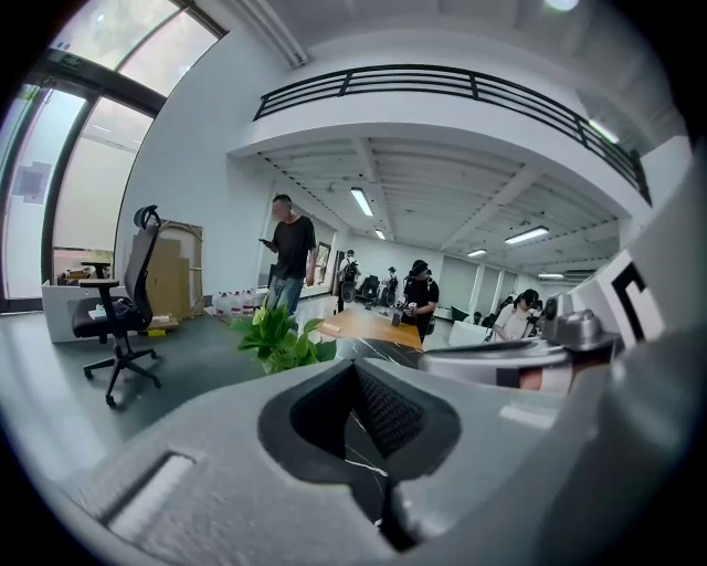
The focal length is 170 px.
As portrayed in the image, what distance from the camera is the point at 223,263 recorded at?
2379 mm

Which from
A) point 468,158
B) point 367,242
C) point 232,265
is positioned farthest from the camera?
point 367,242

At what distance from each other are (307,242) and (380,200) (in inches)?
96.25

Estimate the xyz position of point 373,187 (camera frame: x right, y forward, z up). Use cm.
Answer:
(38.9, 292.9, 178.3)

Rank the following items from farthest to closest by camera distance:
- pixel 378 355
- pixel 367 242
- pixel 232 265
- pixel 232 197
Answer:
pixel 367 242
pixel 232 265
pixel 232 197
pixel 378 355

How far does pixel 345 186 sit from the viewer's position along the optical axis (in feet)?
10.478

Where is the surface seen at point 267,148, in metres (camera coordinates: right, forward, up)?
(-1.133, 1.727, 1.752)

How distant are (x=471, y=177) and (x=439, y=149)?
2.244 feet

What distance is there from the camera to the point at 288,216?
5.508ft

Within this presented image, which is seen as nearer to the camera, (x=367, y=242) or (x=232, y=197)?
(x=232, y=197)

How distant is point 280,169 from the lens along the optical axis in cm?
284.3

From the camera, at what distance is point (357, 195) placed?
268.6 cm

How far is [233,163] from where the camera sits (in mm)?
1973

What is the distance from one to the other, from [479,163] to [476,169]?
14.3cm

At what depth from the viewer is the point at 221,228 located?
218.8 cm

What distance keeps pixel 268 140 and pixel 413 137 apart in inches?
65.93

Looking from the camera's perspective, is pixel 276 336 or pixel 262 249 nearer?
pixel 276 336

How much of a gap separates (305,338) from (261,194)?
3405mm

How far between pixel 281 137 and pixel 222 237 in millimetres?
1764

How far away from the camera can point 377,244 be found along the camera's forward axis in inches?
224.38

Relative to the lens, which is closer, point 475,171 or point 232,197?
point 475,171

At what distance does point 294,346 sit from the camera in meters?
0.348

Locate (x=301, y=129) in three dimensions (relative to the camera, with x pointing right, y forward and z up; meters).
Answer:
(-0.558, 1.375, 1.608)
